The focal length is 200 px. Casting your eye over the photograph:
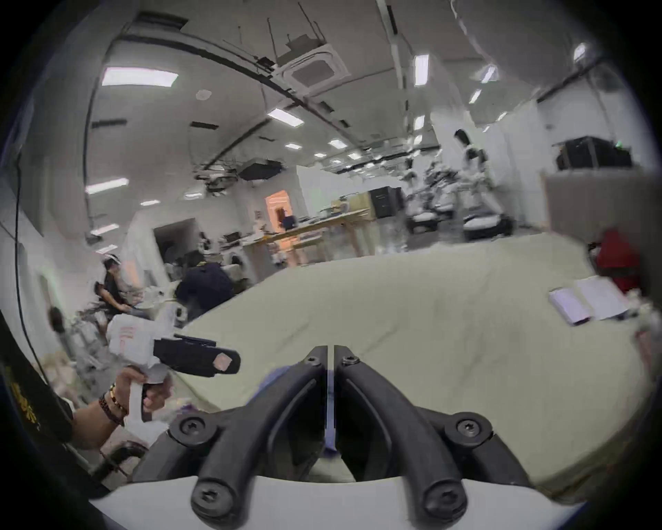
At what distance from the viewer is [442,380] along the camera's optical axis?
27.8cm

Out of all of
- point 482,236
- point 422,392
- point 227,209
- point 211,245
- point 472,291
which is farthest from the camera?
point 227,209

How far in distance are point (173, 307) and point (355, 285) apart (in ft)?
2.37

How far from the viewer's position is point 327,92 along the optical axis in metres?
5.13

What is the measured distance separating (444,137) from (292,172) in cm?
557.5

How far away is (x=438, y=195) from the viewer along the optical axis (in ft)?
13.95

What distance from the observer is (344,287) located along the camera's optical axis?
87.4cm

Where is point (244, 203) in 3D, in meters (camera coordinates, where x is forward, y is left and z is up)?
(7.570, 3.697, 2.638)

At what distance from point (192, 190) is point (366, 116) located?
7887 millimetres

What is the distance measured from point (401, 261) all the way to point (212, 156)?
805.9 centimetres

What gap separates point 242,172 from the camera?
6139mm

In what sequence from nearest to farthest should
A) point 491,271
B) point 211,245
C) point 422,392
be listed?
1. point 422,392
2. point 491,271
3. point 211,245

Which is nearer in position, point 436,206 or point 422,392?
point 422,392

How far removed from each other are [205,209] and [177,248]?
1915 mm

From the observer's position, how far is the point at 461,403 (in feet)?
0.71

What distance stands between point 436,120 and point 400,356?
6.53 m

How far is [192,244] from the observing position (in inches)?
250.56

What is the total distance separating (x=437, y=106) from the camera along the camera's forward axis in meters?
3.91

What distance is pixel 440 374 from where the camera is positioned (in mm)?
293

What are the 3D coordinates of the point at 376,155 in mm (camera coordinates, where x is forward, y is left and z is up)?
(8084, -2132, 5157)

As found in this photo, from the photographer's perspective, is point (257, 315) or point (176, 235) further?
point (176, 235)

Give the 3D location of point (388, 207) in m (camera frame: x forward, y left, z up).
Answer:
(7.935, -2.457, 2.490)

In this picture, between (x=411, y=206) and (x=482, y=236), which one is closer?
(x=482, y=236)
